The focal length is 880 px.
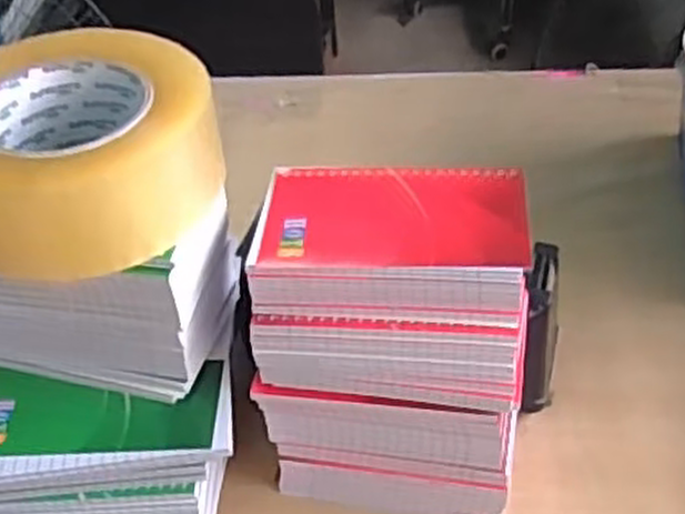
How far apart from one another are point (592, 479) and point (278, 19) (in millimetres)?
2006

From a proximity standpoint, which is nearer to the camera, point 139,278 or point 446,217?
point 139,278

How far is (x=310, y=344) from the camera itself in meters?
0.438

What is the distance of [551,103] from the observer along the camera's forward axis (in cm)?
82.5

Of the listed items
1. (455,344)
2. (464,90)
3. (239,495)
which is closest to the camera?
(455,344)

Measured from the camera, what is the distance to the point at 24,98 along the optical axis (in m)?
0.436

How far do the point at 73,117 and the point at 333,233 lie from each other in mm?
146

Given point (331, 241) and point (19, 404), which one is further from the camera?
point (19, 404)

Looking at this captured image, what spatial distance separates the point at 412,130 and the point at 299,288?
42.1 cm

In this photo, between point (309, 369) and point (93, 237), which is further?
point (309, 369)

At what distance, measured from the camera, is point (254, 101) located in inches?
33.56

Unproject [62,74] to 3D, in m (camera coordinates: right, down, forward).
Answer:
(-0.136, -0.088, 0.438)

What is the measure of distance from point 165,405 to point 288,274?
0.106 m

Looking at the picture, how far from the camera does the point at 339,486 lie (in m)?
0.512

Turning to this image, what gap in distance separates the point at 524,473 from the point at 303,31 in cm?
199.4

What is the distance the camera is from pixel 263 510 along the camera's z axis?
0.511m

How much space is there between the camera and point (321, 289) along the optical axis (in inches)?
16.73

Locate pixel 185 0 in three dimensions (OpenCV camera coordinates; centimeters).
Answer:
(-40.4, -65.9, 232.9)

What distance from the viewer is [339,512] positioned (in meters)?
0.511

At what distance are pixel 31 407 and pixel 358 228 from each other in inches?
7.96

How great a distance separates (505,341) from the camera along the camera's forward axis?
41.7 cm

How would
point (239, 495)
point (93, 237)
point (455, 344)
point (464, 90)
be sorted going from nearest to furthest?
1. point (93, 237)
2. point (455, 344)
3. point (239, 495)
4. point (464, 90)

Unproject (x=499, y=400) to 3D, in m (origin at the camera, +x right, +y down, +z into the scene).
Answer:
(0.078, 0.071, 0.433)
